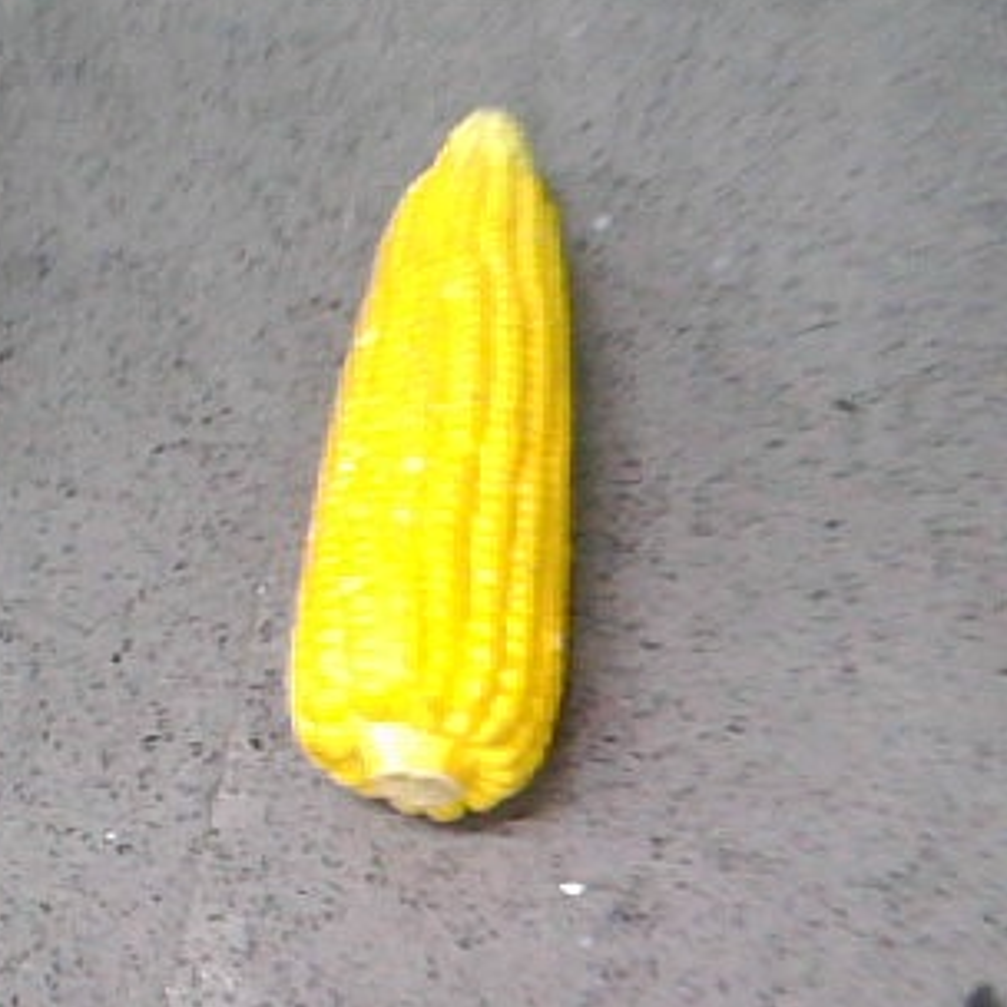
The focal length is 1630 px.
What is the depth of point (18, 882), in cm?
32.4
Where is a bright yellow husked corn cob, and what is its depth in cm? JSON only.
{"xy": [432, 607], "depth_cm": 29.5}
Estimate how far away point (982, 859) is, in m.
0.31
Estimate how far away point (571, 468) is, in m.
0.37
